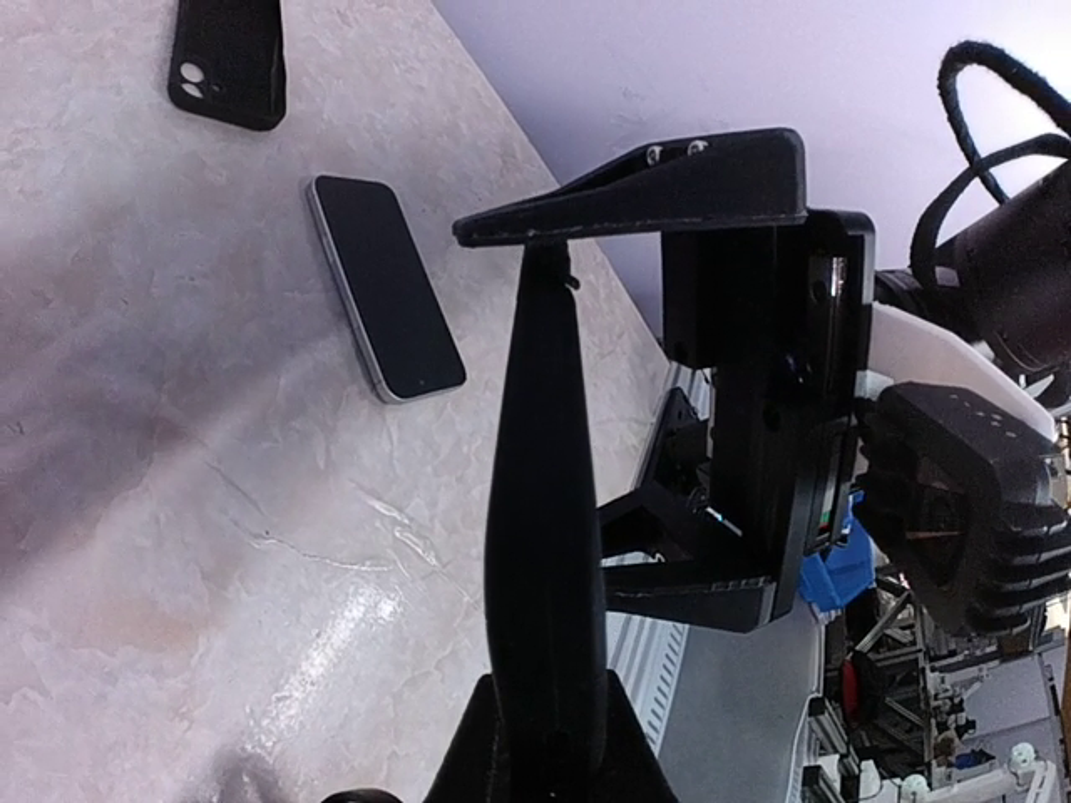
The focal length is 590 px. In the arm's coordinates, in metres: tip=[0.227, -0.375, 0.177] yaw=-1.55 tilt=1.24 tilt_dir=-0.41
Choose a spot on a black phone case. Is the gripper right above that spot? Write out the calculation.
Black phone case: at (228, 37)
Going straight down, the gripper lands at: (208, 692)
Offset right in the picture ≈ -0.117 m (as if seen from straight overhead; perspective puts the point's pixel right of the landing spot)
Offset up in the picture ≈ 0.339 m
Picture right, in the arm's axes = (cos(yaw), sin(yaw)) = (cos(-1.55), sin(-1.55)) = (0.021, -1.000)
Picture up, in the arm's axes = (-sin(yaw), cos(yaw)) = (1.000, 0.021)
Move = offset right × picture right + offset up × picture up = -0.117 × (0.021, -1.000) + 0.339 × (1.000, 0.021) = (0.337, 0.124) m
Goal = tip + move = (0.227, -0.375) + (0.337, 0.124) = (0.564, -0.251) m
Distance to move = √(0.337² + 0.124²) = 0.359 m
Lined up (within 0.02 m)? 0.359 ≥ 0.02, so no
